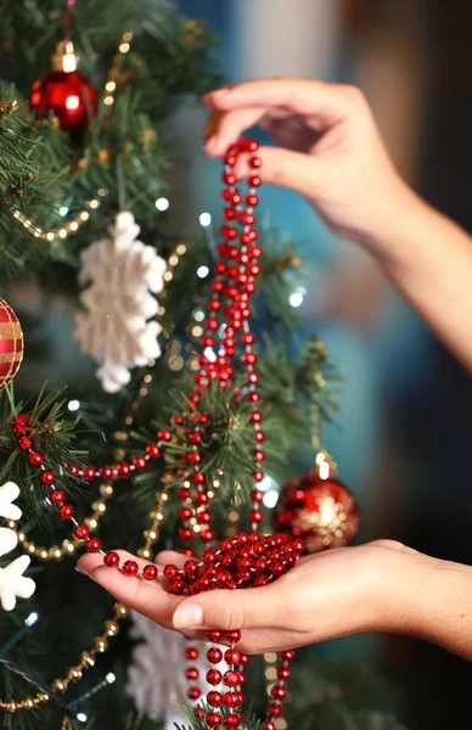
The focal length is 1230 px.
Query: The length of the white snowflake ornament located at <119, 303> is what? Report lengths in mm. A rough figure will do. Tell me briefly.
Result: About 103 mm, I think.
